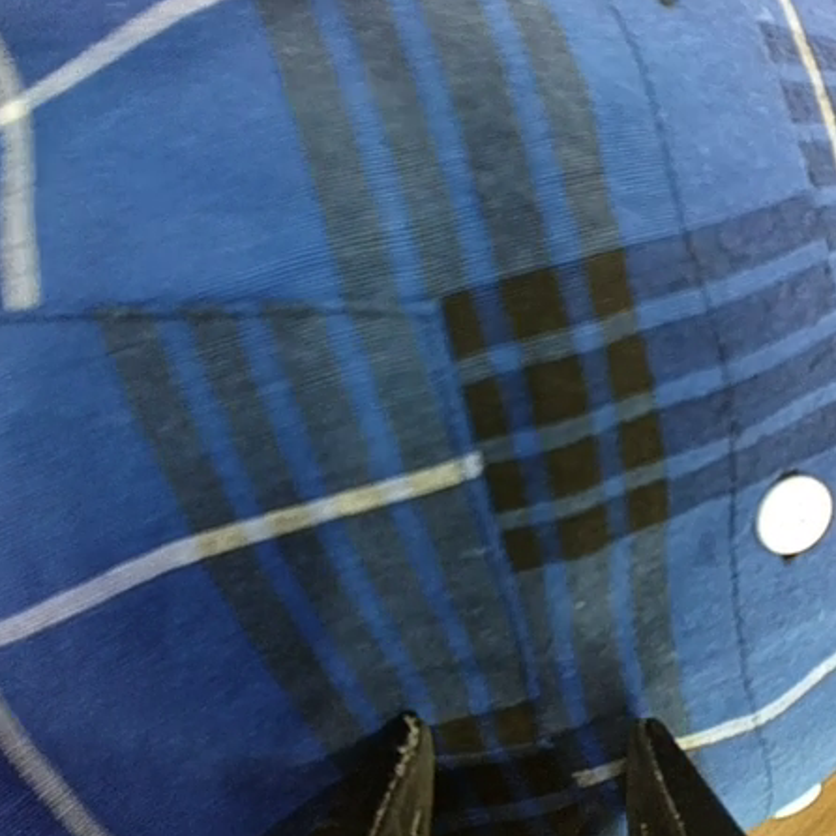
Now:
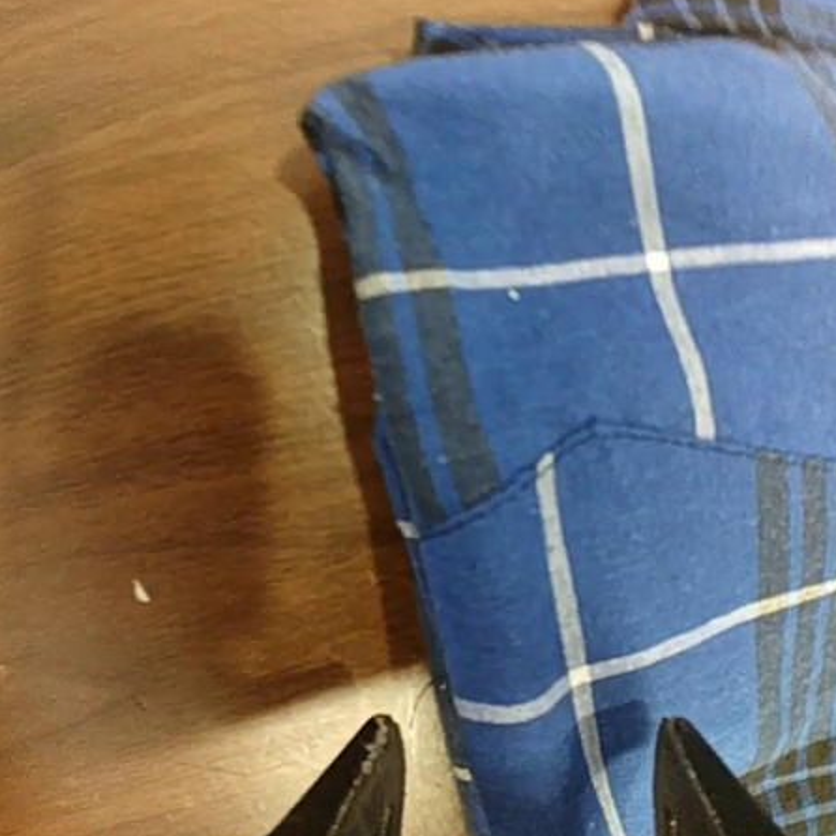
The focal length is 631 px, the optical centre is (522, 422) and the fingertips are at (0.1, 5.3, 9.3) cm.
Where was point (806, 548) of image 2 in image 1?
[241, 450]
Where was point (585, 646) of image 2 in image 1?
out of view
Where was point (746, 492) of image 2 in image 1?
[96, 373]
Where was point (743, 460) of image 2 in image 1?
[76, 326]
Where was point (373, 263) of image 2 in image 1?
out of view
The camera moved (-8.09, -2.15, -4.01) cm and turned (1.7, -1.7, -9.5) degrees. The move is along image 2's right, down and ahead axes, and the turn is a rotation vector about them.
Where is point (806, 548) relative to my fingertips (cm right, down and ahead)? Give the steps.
Same point in image 1: (241, 450)
Lens distortion: noticeable, but triangulation still works here
Without the rotation = (241, 450) rotated by (-1.7, 1.7, 9.5) degrees = (261, 424)
Parallax in x = 261 - 806 = -545 px
Pixels from centre = 261 - 522 = -261 px
Depth = (focal length * move right - pixels from centre * move ahead) / parallax = (631 * (-8.09) - (-261) * (-4.01)) / (-545) = (-5104.79 - 1046.61) / (-545) = -6151.4 / (-545) = 11.3 cm
Right of the camera ~ 5.6 cm
Down from the camera ~ 2.5 cm
Offset = (right, down, depth) - fingertips = (5.6, 2.5, 11.3) - (0.1, 5.3, 9.3) = (5.5, -2.8, 2.0) cm
Between the fingers? no
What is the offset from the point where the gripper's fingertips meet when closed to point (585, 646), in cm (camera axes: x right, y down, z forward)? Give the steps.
Same point in image 1: out of view, so can't triangulate
Depth by eye ~ 9.4 cm
Right of the camera ~ 1.0 cm
Down from the camera ~ 3.5 cm
Offset = (right, down, depth) - fingertips = (1.0, 3.5, 9.4) - (0.1, 5.3, 9.3) = (0.9, -1.8, 0.1) cm
Between the fingers? maybe
